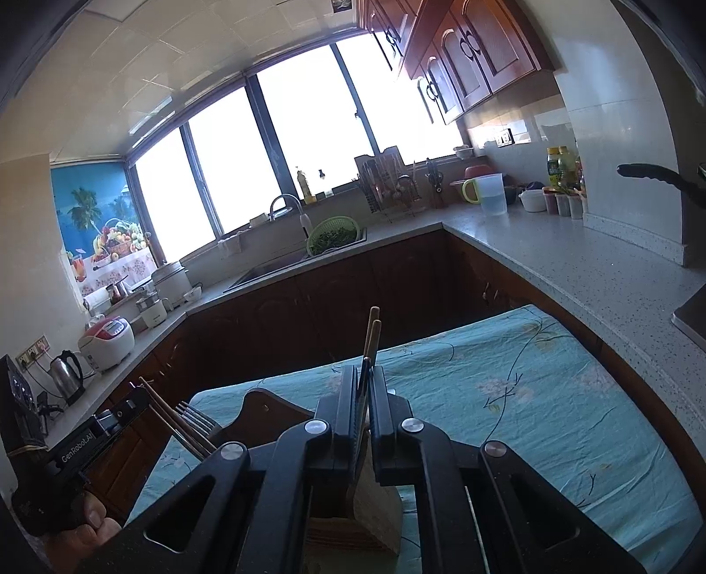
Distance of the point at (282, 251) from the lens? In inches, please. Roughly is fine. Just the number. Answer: 68
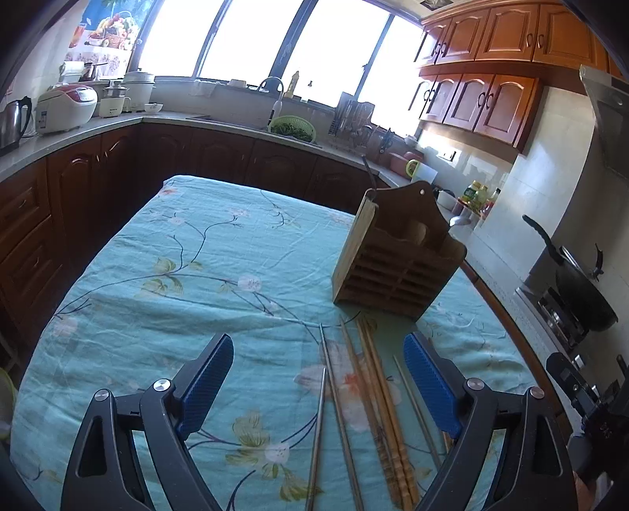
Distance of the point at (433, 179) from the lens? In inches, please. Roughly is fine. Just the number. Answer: 47
